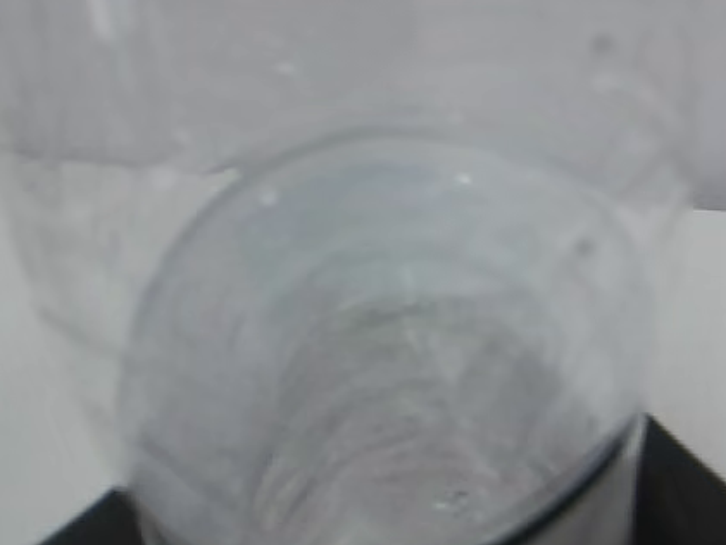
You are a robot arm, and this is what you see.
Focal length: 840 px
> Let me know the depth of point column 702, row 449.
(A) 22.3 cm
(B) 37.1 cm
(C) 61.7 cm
A
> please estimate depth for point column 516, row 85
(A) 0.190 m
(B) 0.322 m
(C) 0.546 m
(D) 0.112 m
B
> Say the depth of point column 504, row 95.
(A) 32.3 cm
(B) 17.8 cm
A
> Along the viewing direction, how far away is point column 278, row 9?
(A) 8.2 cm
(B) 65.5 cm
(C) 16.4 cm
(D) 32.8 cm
D
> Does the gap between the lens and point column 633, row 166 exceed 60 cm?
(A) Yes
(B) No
B
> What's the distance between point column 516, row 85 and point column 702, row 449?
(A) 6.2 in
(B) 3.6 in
A
